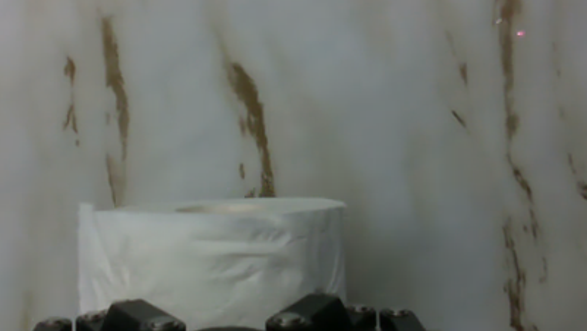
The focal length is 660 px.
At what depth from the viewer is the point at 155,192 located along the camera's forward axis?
13.91 inches

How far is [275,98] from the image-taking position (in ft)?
1.155

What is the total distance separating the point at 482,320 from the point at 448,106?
115mm

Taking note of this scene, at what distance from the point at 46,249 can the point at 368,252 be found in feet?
0.570

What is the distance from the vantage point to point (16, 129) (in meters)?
0.346

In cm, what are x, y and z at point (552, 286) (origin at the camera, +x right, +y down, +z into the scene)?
(13.6, 6.3, 36.9)

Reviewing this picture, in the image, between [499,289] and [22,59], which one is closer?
[22,59]

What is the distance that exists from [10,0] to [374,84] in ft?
0.654

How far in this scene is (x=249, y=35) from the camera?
34.8 centimetres

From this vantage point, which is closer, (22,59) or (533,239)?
(22,59)

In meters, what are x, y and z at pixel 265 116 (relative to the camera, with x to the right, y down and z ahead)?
(-0.015, -0.026, 0.353)

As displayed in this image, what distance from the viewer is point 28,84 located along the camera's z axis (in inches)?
13.54

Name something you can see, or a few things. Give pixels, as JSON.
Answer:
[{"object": "roll", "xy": [212, 254]}]

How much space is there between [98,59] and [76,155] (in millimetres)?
53

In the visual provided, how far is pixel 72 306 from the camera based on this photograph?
35.6 cm

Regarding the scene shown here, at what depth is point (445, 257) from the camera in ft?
1.197

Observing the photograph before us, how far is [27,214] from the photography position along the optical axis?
0.350 metres
